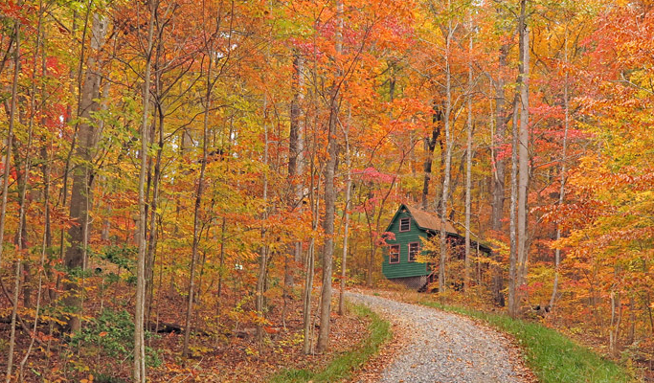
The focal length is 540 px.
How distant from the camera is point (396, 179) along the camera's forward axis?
84.1 ft

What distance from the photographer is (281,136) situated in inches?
654

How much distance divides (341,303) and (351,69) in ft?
24.6

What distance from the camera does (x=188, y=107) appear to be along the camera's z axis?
16.0 metres

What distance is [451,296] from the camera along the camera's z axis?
2228 centimetres

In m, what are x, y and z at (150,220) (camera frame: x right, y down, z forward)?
(-3.16, 0.52, 9.65)

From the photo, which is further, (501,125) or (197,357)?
(501,125)

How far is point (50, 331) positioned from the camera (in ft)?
33.2

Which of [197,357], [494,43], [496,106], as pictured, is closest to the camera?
[197,357]

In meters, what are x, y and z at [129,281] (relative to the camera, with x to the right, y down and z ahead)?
(-3.79, 1.72, 10.35)

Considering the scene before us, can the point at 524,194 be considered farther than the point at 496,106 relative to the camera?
No

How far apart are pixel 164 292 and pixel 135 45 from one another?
8.41m

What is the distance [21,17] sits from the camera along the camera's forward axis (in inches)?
264

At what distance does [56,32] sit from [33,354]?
21.9 feet

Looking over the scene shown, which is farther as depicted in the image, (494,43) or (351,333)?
(494,43)

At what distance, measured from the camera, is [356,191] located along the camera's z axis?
2955 cm

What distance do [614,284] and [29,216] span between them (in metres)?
12.0

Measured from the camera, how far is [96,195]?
428 inches

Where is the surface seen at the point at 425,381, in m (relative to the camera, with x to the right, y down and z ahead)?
(1.77, 3.40, 9.74)

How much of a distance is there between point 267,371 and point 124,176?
4.55 meters

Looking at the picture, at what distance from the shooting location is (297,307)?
17.4 m

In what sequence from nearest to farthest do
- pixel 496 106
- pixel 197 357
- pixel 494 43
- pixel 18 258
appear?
pixel 18 258, pixel 197 357, pixel 494 43, pixel 496 106

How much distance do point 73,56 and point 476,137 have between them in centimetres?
1911
